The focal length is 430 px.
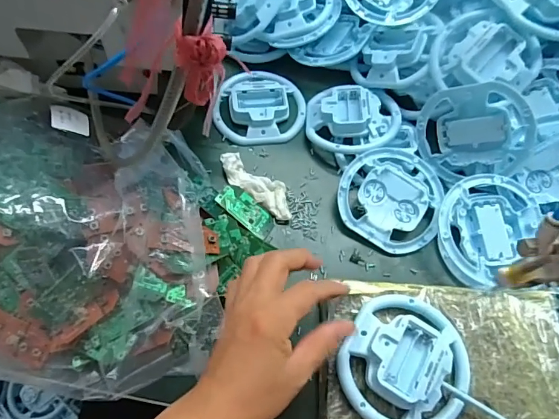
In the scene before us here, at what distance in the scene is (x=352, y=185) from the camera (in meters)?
0.45

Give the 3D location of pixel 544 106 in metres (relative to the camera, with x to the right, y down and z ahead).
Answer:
(0.265, -0.103, 0.441)

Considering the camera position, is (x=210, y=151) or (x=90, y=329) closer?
(x=90, y=329)

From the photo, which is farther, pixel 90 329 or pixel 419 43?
pixel 419 43

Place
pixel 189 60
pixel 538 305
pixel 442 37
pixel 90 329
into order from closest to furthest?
pixel 189 60
pixel 90 329
pixel 538 305
pixel 442 37

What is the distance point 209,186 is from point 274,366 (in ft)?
0.63

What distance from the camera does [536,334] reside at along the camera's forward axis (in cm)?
37.1

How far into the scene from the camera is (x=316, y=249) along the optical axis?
0.41m

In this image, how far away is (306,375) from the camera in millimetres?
293

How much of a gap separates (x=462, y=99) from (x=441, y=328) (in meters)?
0.21

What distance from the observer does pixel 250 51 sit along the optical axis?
50.8cm

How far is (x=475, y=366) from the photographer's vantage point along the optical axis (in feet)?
1.17

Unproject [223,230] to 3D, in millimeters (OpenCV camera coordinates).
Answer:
(-52, 20, 395)

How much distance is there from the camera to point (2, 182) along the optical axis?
1.200 ft

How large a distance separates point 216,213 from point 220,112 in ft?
0.45

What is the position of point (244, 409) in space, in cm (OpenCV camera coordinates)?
(-2.2, 12.6, 27.1)

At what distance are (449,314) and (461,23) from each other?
0.960 ft

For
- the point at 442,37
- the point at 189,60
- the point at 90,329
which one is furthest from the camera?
the point at 442,37

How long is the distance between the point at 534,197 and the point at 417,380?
223mm

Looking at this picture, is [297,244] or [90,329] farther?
[297,244]

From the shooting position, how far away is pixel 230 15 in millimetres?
403

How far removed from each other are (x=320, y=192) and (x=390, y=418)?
214 mm

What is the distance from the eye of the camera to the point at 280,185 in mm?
433
